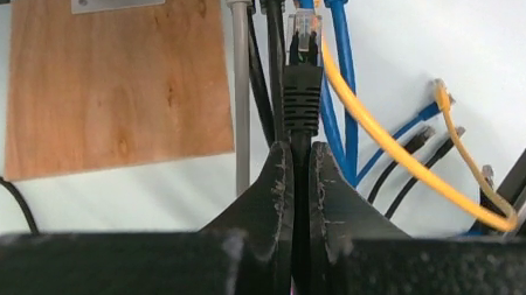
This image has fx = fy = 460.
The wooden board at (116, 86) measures twenty-two centimetres across.
